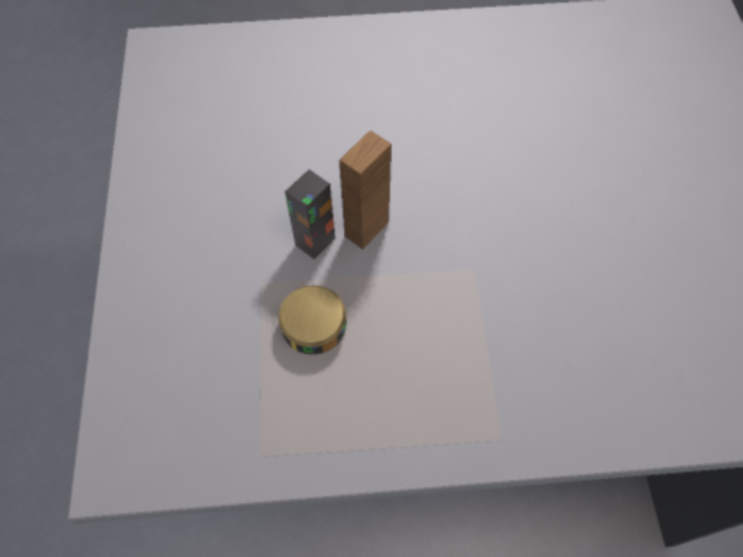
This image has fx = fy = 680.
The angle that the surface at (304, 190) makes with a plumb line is 90°.
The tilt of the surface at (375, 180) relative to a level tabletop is 90°.
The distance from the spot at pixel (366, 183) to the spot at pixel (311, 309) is 17 centimetres.
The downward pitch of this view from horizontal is 62°.
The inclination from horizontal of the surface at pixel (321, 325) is 0°.
